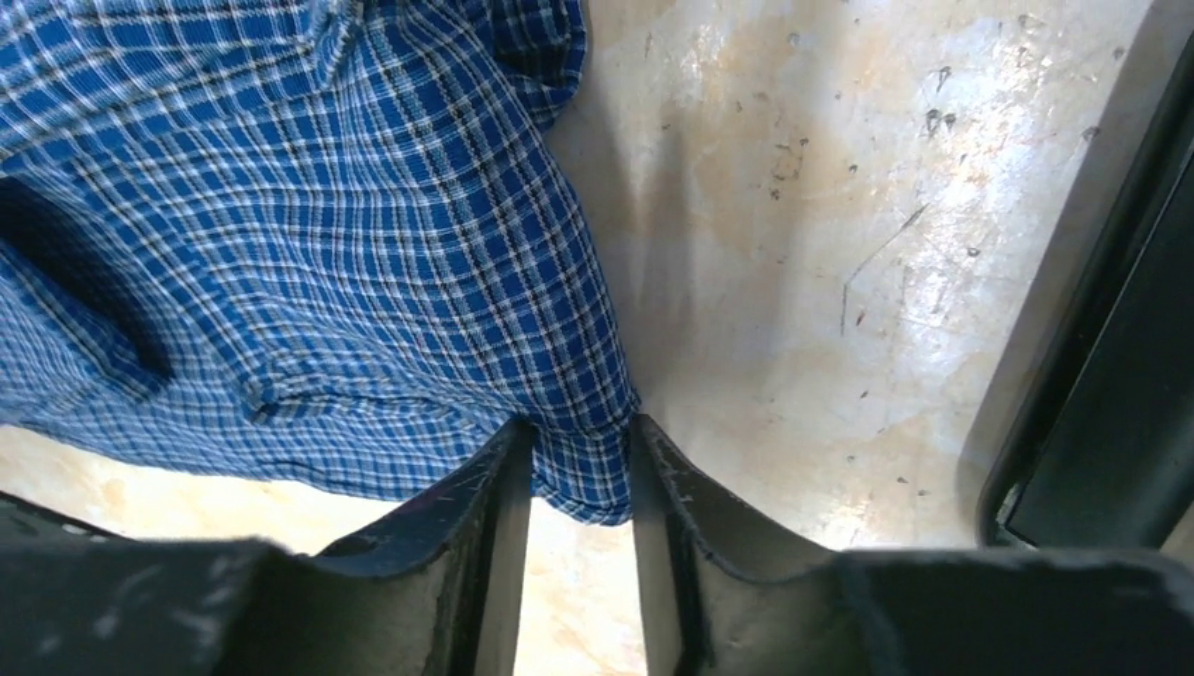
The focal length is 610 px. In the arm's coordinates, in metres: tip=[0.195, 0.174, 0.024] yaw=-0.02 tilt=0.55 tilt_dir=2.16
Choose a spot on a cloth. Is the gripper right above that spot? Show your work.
Cloth: pixel (304, 285)
Going straight down, the gripper lands at: (581, 425)
Offset right in the picture ≈ -0.069 m
Offset up in the picture ≈ 0.031 m
Picture right, in the arm's axes = (cos(yaw), sin(yaw)) = (cos(-0.02), sin(-0.02)) = (1.000, -0.020)
Picture up, in the arm's axes = (-sin(yaw), cos(yaw)) = (0.020, 1.000)
Move = offset right × picture right + offset up × picture up = -0.069 × (1.000, -0.020) + 0.031 × (0.020, 1.000) = (-0.068, 0.032) m
Goal = tip + move = (0.195, 0.174) + (-0.068, 0.032) = (0.127, 0.206) m
Length of the move = √((-0.068)² + 0.032²) = 0.075 m
Lined up (within 0.02 m)? 0.075 ≥ 0.02, so no
